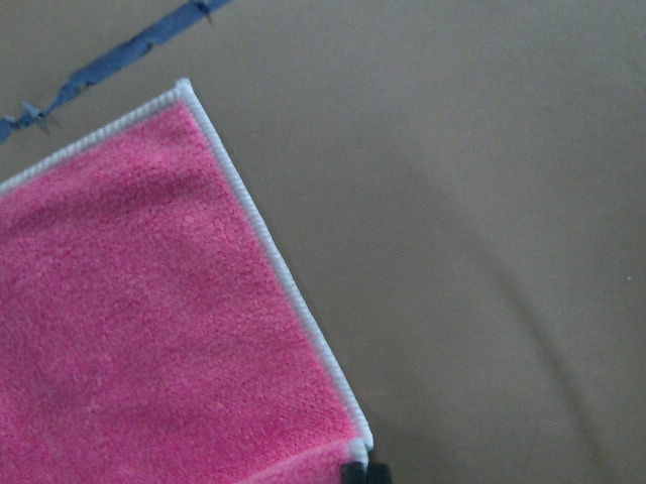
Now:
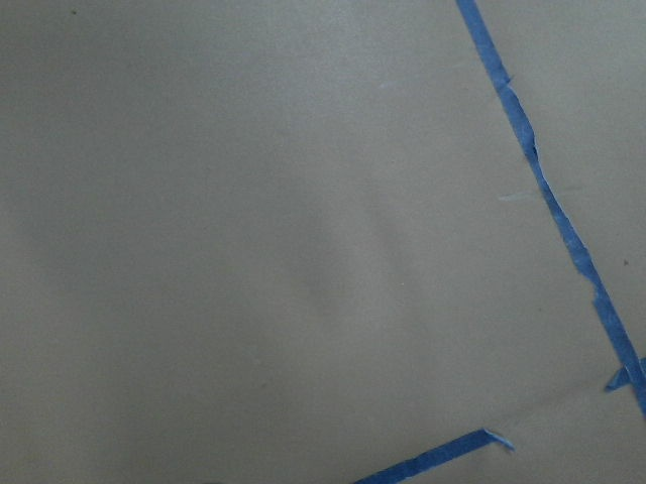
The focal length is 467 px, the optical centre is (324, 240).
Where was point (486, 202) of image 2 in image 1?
out of view
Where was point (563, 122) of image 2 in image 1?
out of view
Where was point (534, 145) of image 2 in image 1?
out of view
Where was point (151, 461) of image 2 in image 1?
out of view
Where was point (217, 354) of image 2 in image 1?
out of view
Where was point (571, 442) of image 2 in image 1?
out of view
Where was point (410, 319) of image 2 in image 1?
out of view
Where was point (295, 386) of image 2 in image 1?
out of view
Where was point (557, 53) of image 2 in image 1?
out of view
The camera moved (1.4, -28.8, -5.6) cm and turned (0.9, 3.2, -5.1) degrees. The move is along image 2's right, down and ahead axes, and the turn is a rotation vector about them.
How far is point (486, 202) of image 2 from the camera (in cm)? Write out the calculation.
Match in image 1: out of view, so can't triangulate
Depth by eye ≈ 27.0 cm
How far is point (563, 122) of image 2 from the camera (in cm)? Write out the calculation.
Match in image 1: out of view, so can't triangulate
Depth by eye ≈ 27.0 cm
